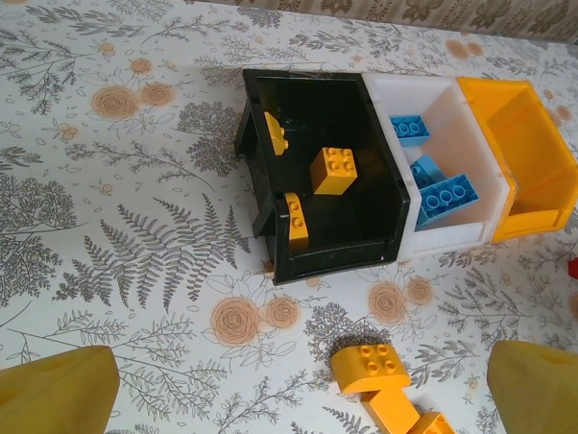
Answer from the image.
Looking at this photo, what's the depth of the point at (x=249, y=122), in m? 0.326
How far back from the lens is the black container at (x=258, y=118), in m? 0.307
What's nearer the camera in this picture, the point at (x=167, y=337) or the point at (x=298, y=11)? point at (x=167, y=337)
How much extra depth does the point at (x=19, y=8) have over the point at (x=140, y=387), in m? 0.106
camera to the point at (x=32, y=85) distance pls
In m, please. 0.348
How far does the black container at (x=258, y=118) sit from the point at (x=19, y=8), in m? 0.285
Tell me the distance from the camera to the point at (x=58, y=118). In m, please. 0.342
Find the real distance, not the image one, between the point at (x=298, y=11) and the point at (x=32, y=85). In m, please. 0.350
